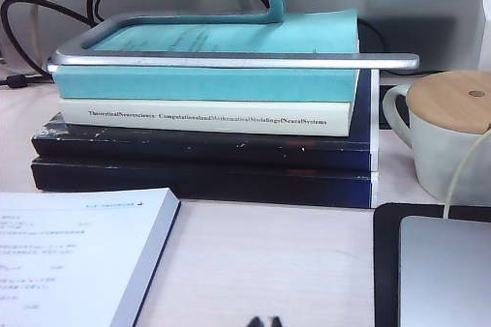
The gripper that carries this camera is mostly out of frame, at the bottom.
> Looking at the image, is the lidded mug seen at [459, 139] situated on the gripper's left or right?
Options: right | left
right
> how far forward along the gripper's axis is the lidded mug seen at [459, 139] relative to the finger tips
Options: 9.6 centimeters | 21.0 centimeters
21.0 centimeters
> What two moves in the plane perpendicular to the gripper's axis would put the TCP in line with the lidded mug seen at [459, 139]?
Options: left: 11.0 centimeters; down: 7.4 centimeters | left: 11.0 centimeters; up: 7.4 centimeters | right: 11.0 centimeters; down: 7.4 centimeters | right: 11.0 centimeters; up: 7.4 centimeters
right: 11.0 centimeters; down: 7.4 centimeters
